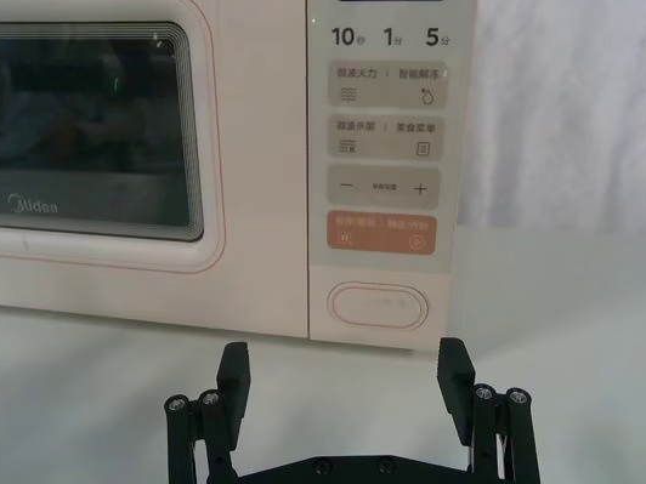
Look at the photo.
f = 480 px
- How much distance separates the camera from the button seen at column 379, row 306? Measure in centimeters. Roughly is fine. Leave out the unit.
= 28
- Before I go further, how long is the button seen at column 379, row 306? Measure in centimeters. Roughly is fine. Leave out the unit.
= 6
